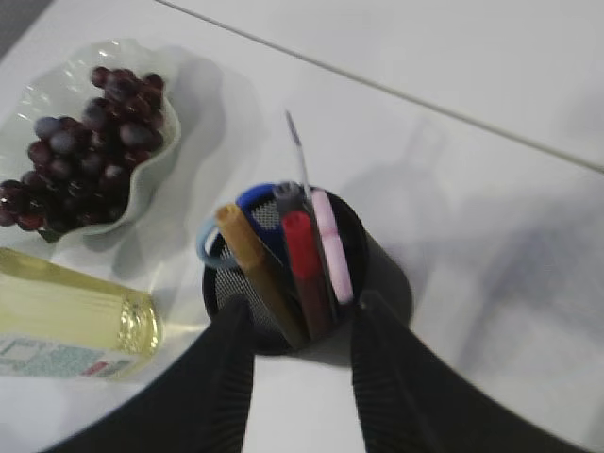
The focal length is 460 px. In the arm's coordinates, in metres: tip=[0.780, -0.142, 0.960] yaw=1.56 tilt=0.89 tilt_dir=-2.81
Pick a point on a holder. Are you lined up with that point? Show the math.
Holder: at (373, 268)
Spot straight below the gripper: (409, 358)
Gap right in the picture ~ 0.003 m
Gap up in the picture ~ 0.030 m
Picture right, in the arm's axes = (cos(yaw), sin(yaw)) = (cos(1.56), sin(1.56)) = (0.011, 1.000)
Picture up, in the arm's axes = (-sin(yaw), cos(yaw)) = (-1.000, 0.011)
Move = gap right * picture right + gap up * picture up = 0.003 * (0.011, 1.000) + 0.030 * (-1.000, 0.011) = (-0.030, 0.003) m
Goal = tip + move = (0.780, -0.142) + (-0.030, 0.003) = (0.750, -0.139) m
Length of the move = sqrt((-0.030)**2 + 0.003**2) = 0.030 m
Lined up (within 0.02 m)? 0.030 >= 0.02, so no
